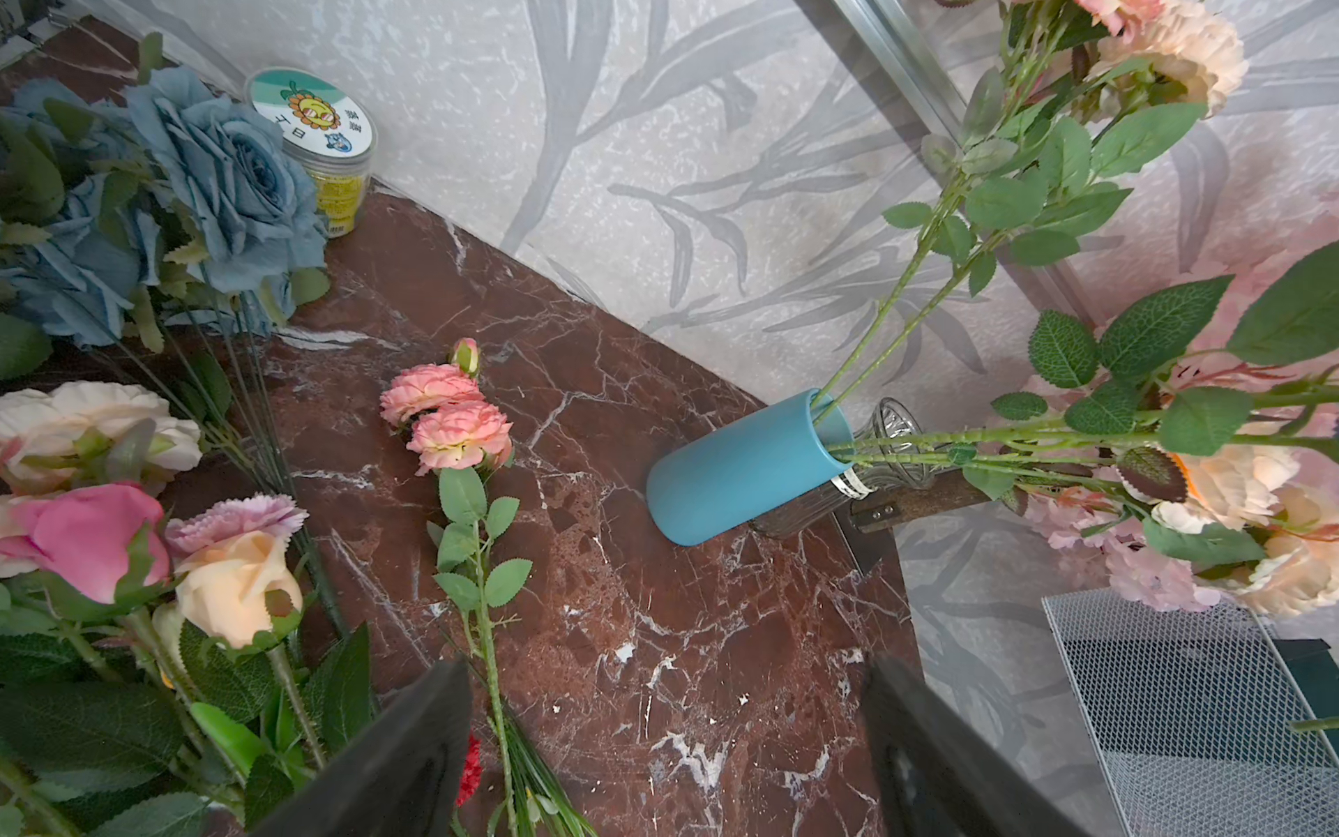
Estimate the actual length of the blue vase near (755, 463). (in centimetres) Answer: Approximately 21.7 centimetres
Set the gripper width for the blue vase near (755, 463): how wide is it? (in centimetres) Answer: Approximately 8.4 centimetres
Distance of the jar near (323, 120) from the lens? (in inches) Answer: Approximately 14.3 inches
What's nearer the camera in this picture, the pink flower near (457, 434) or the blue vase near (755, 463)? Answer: The pink flower
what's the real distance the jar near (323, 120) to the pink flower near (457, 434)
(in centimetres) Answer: Approximately 25.3 centimetres
